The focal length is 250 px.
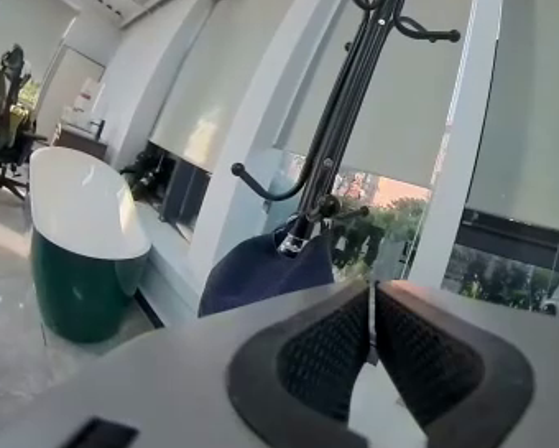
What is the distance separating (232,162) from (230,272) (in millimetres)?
958

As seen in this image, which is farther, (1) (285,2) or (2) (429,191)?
(1) (285,2)

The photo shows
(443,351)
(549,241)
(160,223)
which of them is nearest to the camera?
(443,351)

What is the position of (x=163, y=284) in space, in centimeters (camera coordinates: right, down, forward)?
(-65.4, 34.7, 148.1)

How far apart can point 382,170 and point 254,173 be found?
611 mm

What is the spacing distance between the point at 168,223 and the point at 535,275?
2.241 metres

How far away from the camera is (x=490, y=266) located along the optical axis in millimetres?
713

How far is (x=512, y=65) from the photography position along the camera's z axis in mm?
544

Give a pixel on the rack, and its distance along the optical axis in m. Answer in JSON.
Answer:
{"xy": [359, 65], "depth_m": 0.313}

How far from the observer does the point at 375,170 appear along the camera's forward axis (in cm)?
87.9

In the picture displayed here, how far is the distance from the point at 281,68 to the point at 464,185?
985 millimetres

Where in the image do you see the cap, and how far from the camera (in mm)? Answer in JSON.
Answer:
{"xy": [260, 274], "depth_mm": 314}

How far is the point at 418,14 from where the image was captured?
29.68 inches

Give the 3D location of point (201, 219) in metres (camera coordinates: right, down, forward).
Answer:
(-0.388, -0.013, 1.310)

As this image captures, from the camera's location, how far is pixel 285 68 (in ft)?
3.501

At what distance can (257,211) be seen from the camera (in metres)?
1.311

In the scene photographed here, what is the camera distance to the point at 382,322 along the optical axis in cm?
10.3

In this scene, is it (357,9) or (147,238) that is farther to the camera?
(147,238)

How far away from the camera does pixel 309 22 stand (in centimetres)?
102.0
